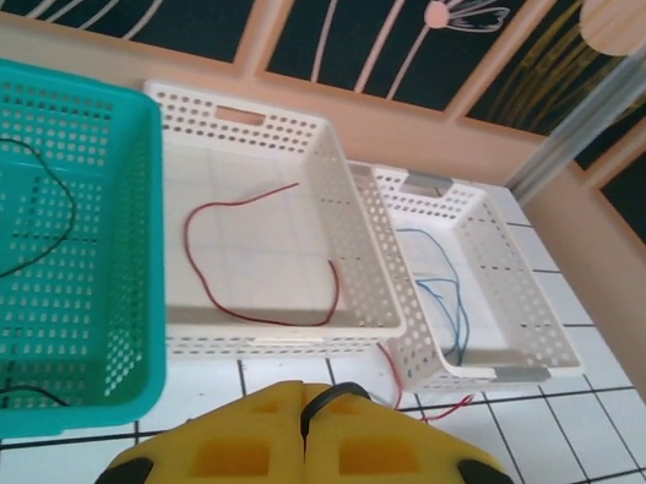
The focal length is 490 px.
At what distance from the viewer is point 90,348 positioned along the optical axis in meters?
0.416

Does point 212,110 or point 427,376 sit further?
point 212,110

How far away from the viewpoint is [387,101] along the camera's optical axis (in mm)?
721

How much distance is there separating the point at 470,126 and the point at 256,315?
20.14 inches

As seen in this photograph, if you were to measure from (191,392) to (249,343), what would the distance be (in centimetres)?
6.8

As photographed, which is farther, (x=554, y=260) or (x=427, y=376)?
(x=554, y=260)

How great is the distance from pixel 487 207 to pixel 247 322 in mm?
415

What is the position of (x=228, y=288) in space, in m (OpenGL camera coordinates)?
(-0.103, -0.050, -0.521)

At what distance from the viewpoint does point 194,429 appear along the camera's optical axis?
72 millimetres

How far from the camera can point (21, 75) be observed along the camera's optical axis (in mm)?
448

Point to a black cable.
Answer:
[326, 396]

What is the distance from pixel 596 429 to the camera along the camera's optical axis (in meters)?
0.639

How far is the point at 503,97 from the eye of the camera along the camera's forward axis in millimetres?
782

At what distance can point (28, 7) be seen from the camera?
48.0 centimetres

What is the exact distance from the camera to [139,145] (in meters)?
0.490

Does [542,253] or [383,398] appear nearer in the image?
[383,398]

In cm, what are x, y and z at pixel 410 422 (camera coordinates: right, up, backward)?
(1.3, -2.8, -7.6)

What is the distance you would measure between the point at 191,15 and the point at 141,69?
92 mm
